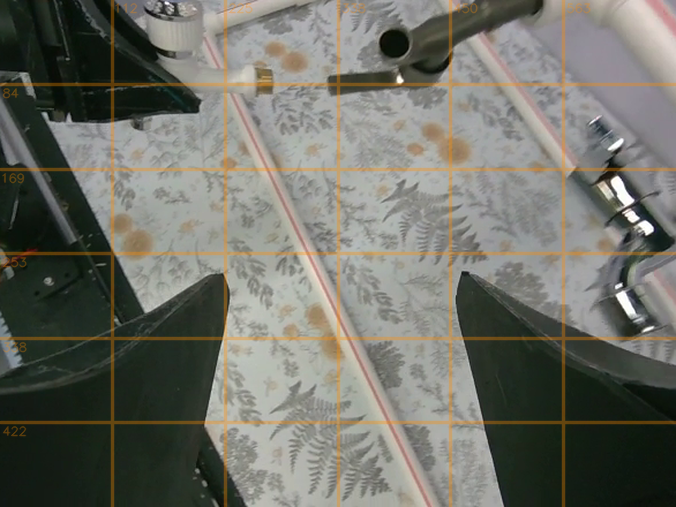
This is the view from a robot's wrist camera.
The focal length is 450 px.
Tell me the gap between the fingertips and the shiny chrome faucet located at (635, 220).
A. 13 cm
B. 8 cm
A.
